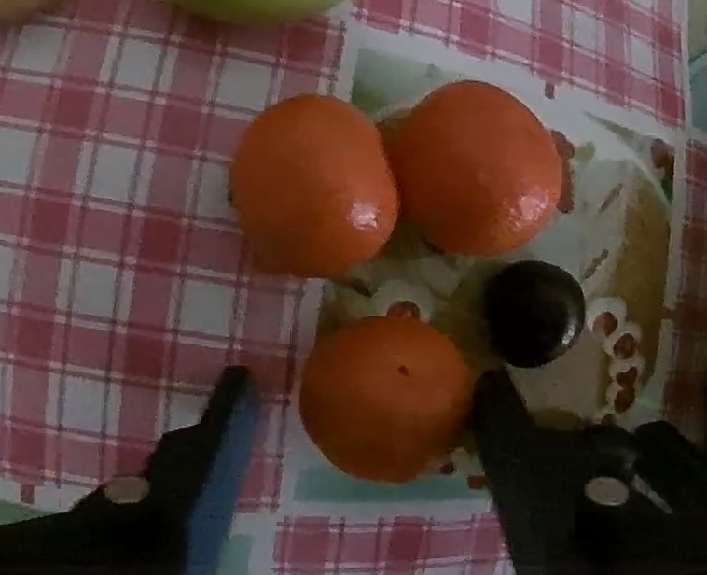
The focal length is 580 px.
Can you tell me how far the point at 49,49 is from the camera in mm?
110

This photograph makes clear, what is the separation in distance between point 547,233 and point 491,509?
3.05 inches

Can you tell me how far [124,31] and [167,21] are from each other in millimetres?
10

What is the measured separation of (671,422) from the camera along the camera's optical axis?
168mm

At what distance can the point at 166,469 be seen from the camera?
8.7 centimetres

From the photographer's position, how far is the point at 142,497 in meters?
0.079

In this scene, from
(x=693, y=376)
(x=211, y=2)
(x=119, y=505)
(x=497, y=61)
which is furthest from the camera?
(x=693, y=376)

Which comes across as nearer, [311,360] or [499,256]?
[311,360]

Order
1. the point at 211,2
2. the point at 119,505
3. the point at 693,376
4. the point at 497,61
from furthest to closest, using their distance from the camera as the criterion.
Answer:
the point at 693,376 > the point at 497,61 > the point at 211,2 > the point at 119,505

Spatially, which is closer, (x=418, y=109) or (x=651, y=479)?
(x=418, y=109)

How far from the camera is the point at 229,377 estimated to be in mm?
114

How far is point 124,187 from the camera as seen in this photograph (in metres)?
0.117

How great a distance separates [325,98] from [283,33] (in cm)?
3.4

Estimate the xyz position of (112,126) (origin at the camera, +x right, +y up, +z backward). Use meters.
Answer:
(-0.054, 0.035, -0.115)

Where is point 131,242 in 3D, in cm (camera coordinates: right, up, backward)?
(-4.8, 0.9, -11.8)

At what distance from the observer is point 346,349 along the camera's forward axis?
11.1 cm

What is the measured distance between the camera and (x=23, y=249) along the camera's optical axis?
0.363 feet

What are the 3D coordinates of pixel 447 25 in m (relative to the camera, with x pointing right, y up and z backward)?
(0.025, 0.068, -0.138)

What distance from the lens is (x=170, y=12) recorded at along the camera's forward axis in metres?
0.117

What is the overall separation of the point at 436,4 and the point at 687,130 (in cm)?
10.0

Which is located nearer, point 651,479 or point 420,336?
point 420,336

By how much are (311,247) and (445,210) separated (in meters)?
0.029
